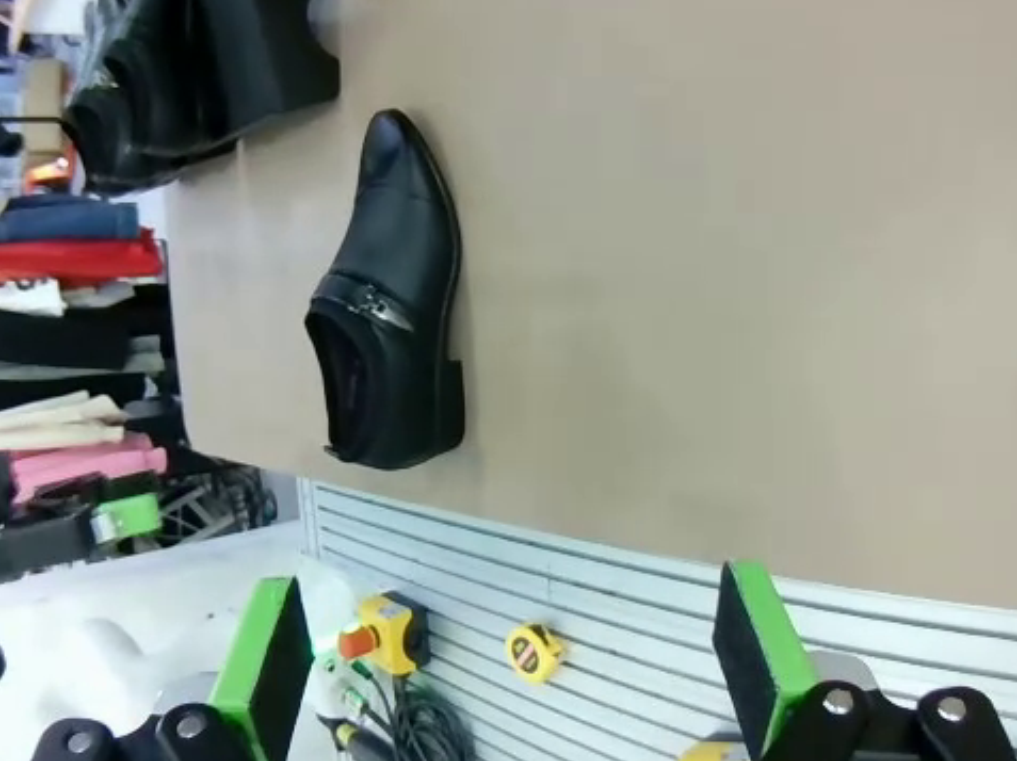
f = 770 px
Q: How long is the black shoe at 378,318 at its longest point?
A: 10.8 inches
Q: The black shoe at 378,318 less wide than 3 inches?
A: nope
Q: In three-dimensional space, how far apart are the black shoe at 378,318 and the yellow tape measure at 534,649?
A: 15.5 inches
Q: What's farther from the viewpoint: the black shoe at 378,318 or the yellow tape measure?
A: the yellow tape measure
